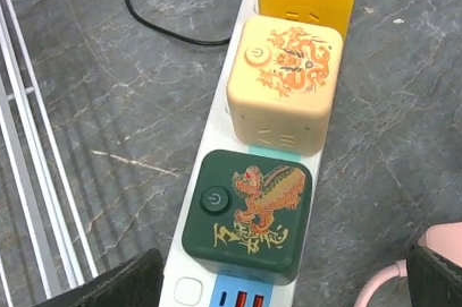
Prompt: Suppose a haze effect is added that grows stronger toward the bottom of the picture; which of the beige cube seen at (285,74) or the green dragon cube seen at (249,215) looks hazier?
Response: the green dragon cube

Prompt: If someone pokes the right side of the beige cube seen at (285,74) from the camera's perspective, does it slide closer or farther with respect to the white power strip?
Response: closer

Prompt: Suppose a tracker confused the two and placed the white power strip at the beige cube seen at (285,74)'s location. In the image, is its error toward the right or left?
Response: right

